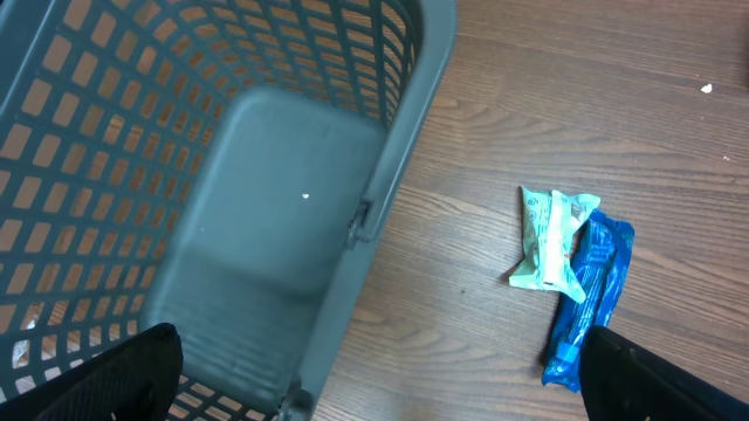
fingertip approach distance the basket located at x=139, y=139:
297 mm
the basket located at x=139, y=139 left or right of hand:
Left
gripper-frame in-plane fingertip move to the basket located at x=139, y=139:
235 mm left, 29 mm down
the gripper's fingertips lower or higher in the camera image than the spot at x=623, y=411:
Higher
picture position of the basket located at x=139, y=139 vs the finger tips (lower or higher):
Higher
